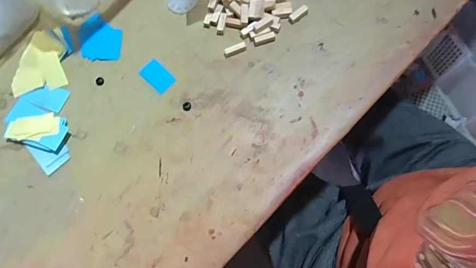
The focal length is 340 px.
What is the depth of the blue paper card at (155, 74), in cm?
41.7
